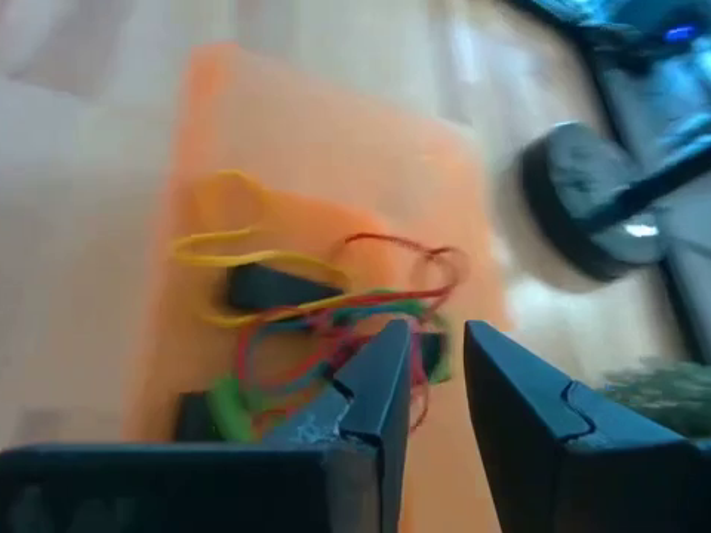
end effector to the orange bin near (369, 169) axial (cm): 18.5
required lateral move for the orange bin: left
